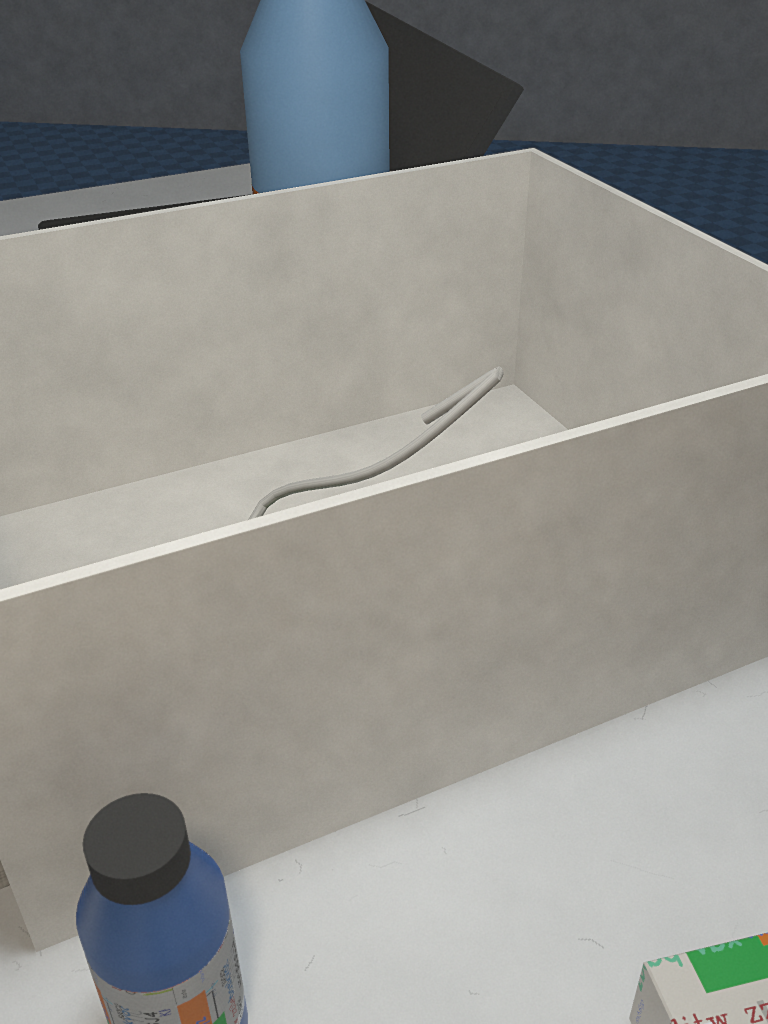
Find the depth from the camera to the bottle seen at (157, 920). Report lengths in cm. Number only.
30.1
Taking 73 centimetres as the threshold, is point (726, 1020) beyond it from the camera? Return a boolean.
False
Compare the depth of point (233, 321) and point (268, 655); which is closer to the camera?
point (268, 655)
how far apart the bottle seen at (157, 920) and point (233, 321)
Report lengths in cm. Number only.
39.3
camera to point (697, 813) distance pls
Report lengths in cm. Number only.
44.1
